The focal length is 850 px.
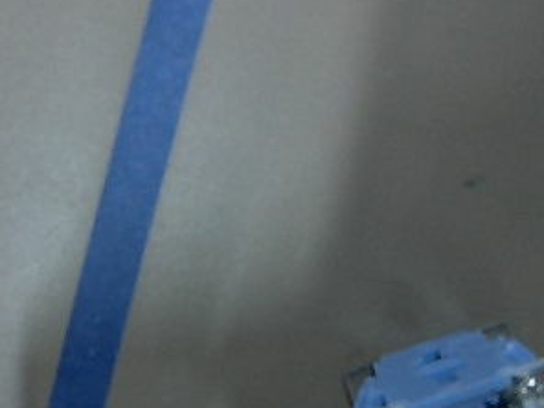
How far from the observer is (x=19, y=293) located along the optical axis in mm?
157

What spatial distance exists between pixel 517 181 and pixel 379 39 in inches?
1.44

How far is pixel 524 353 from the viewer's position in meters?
0.142

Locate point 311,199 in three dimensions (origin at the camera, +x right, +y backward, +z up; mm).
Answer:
(7, -155, 1)

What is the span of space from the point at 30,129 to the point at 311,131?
5.0 cm

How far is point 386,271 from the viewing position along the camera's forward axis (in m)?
0.158

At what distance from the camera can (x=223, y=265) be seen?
0.157 meters

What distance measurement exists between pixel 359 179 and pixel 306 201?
0.011 metres

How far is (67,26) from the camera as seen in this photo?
150 millimetres

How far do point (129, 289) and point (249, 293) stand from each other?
22 millimetres

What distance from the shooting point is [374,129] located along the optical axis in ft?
0.504

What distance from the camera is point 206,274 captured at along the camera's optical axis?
0.157 m

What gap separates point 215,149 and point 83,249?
3.0cm

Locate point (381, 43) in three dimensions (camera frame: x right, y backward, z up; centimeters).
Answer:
(2.0, -15.1, 2.9)

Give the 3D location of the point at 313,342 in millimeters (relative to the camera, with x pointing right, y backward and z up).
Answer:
(8, -159, -26)

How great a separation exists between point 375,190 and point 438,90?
2.1cm

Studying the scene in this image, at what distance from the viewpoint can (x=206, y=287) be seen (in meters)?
0.157

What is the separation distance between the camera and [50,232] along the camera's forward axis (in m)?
0.155
